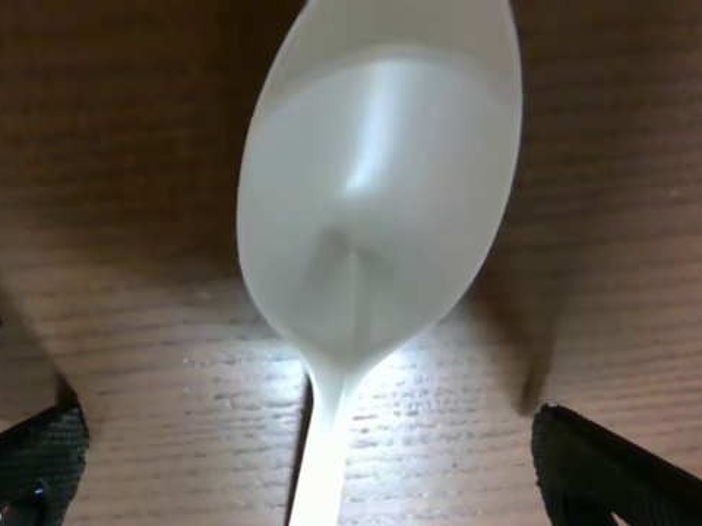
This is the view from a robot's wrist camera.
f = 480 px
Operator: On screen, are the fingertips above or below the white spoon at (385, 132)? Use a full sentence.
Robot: The fingertips appear below the white spoon at (385, 132) in the 2D image.
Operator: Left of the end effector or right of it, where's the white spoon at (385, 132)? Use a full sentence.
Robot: To reach the white spoon at (385, 132), the hand has to go right.
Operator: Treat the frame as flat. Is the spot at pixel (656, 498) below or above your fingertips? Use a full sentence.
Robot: The spot at pixel (656, 498) appears below the fingertips in the frame.
